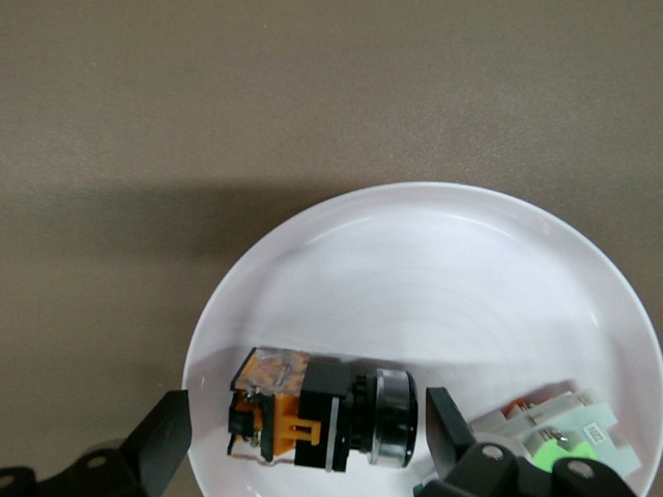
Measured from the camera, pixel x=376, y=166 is 0.158 m away.
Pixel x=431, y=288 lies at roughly 0.159 m from the camera.
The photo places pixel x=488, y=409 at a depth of 0.167 m.
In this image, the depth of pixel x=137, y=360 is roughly 0.175 m.
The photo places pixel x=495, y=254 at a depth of 0.153 m.
